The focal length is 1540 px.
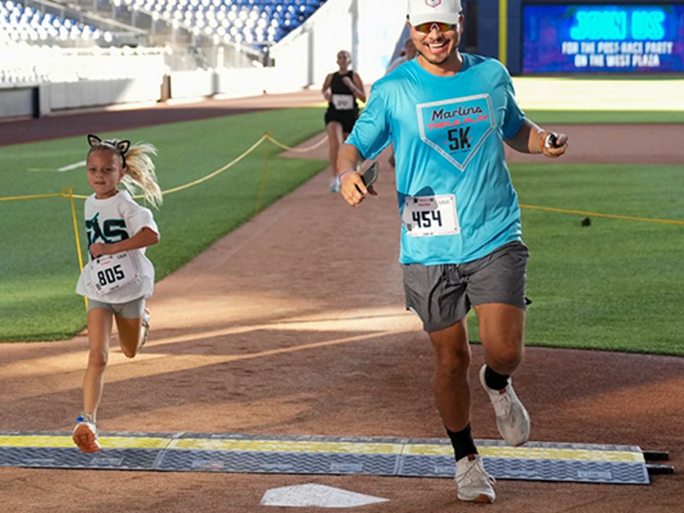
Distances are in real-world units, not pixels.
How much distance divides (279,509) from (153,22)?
55.3 meters

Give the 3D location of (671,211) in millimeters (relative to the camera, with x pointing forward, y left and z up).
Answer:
(18740, -3907, 536)

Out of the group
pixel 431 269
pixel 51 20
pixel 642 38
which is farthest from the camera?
pixel 642 38

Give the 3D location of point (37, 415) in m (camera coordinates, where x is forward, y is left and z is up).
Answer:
(7.94, 1.59, -0.83)

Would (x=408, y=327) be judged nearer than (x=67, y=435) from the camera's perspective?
No

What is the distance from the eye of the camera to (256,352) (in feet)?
32.3

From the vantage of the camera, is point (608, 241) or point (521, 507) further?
point (608, 241)

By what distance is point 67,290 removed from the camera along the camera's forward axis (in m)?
12.6

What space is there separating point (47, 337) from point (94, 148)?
3.60 m

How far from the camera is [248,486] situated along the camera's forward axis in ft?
21.2

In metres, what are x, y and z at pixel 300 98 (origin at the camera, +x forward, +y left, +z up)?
(52.77, 1.41, 5.41)

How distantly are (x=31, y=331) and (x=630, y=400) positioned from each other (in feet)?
14.2

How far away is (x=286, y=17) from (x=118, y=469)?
60.5m

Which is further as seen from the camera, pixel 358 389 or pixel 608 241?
pixel 608 241

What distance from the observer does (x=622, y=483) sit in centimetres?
656

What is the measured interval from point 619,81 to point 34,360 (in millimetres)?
58761

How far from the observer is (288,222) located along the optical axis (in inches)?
686

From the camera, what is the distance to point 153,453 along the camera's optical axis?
697cm

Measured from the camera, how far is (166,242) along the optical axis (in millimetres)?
15592

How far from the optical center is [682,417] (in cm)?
805

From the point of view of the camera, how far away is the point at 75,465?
6.75 m

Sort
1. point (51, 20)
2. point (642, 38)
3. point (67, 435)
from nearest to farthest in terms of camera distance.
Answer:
point (67, 435)
point (51, 20)
point (642, 38)

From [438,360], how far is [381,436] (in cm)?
132
